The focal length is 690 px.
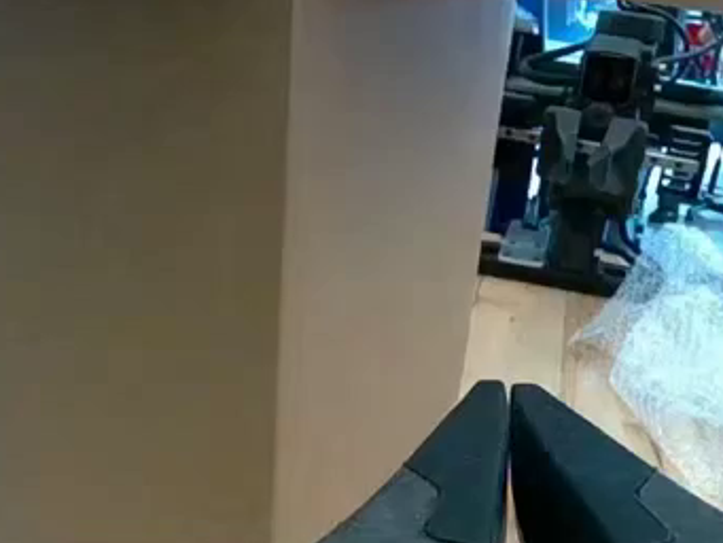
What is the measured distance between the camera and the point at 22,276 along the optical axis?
0.200 metres

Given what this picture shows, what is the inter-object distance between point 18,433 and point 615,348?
0.456 metres

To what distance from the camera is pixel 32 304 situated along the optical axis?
20.1 centimetres

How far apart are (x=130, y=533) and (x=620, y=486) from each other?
0.613 feet

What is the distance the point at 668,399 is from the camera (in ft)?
1.609

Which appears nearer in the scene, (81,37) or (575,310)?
(81,37)

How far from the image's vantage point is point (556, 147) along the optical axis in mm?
542

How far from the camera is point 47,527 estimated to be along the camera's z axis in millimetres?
230

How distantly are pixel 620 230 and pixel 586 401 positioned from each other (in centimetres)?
31.7

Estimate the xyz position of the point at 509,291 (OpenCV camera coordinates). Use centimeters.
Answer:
(15.1, 2.0, 68.1)

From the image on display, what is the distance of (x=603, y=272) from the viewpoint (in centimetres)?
71.3

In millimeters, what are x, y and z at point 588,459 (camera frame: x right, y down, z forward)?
(26, 21, 74)

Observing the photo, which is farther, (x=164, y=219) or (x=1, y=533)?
(x=1, y=533)

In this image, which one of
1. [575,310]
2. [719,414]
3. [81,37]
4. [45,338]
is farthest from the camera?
[575,310]

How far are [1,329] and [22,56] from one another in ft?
0.256

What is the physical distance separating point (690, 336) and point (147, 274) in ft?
1.459

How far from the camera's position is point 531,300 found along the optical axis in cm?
66.2

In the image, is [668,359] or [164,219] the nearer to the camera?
[164,219]

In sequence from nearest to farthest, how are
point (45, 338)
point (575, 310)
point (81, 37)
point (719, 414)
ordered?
point (81, 37) < point (45, 338) < point (719, 414) < point (575, 310)

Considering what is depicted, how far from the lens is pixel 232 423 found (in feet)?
0.621

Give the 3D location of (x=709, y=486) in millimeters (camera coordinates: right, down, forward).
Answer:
(211, 131, 387)

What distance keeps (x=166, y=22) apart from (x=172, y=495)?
0.128m

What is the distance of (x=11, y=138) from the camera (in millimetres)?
186
